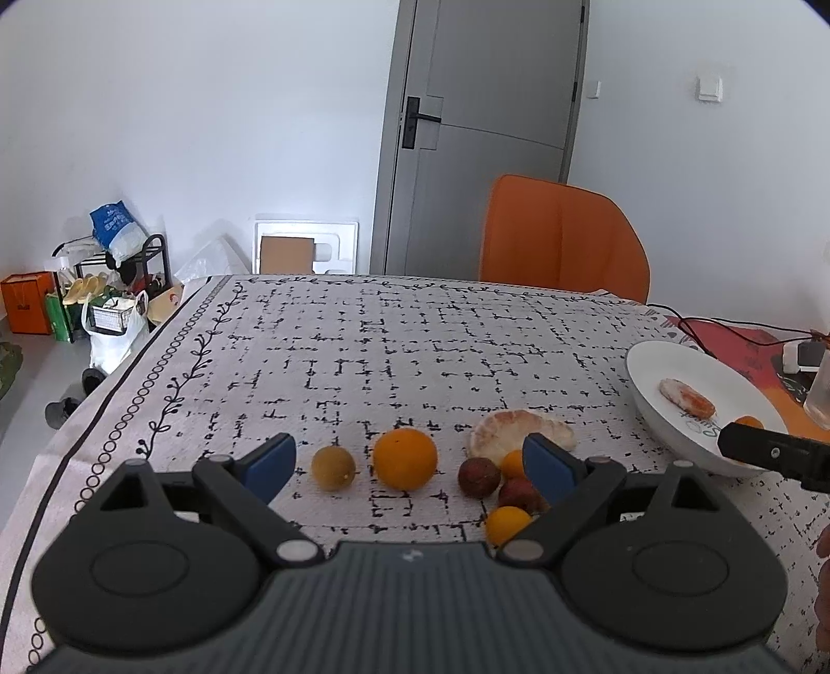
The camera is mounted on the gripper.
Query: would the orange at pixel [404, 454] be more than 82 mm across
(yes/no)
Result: no
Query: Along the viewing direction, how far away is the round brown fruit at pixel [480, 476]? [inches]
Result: 8.4 in
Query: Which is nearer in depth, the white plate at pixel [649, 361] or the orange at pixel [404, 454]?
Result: the orange
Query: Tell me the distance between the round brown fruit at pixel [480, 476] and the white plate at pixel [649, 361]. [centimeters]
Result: 25.0 cm
